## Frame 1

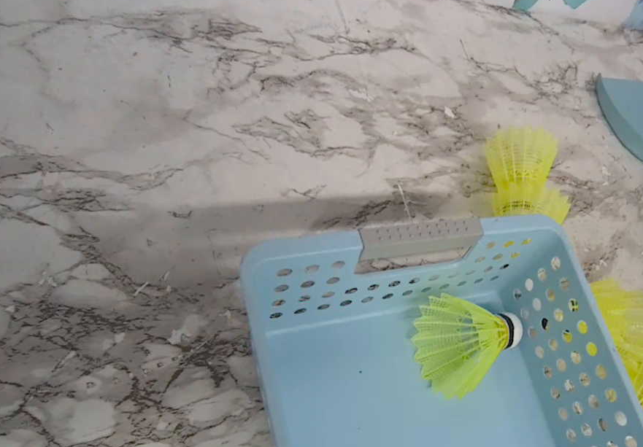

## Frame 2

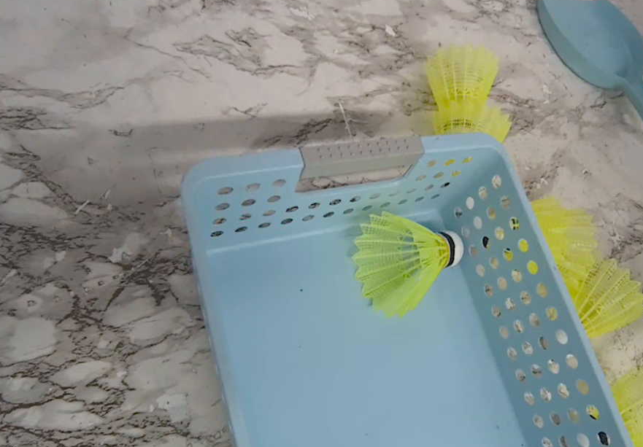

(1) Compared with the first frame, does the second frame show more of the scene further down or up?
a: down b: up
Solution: a
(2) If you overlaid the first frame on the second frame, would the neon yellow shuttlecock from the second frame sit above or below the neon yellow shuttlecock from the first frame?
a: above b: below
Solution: a
